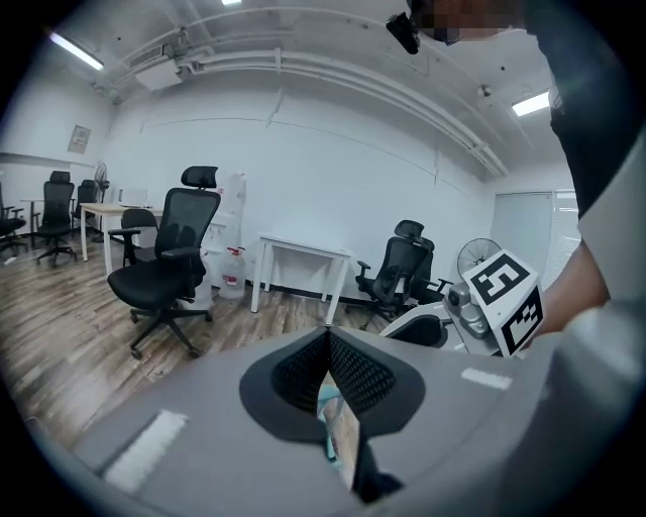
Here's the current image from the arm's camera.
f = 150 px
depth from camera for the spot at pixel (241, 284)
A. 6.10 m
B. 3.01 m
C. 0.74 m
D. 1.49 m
D. 1.49 m
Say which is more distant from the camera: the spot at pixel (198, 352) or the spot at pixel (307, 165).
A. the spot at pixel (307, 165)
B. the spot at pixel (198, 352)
A. the spot at pixel (307, 165)
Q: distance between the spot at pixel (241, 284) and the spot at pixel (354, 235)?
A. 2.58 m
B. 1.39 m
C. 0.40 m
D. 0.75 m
B. 1.39 m
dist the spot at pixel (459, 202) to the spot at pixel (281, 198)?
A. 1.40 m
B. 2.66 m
B. 2.66 m
